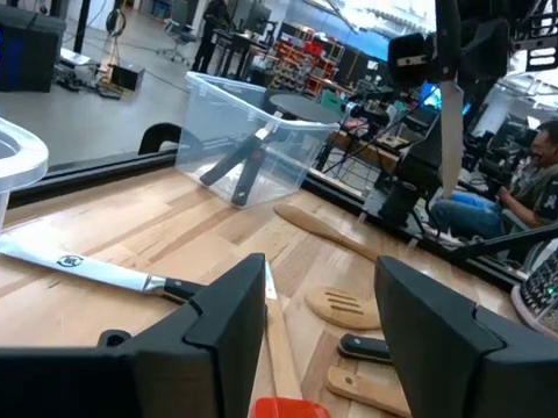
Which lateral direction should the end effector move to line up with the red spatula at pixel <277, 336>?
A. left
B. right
A. left
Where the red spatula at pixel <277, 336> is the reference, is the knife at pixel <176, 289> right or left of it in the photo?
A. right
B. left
B. left
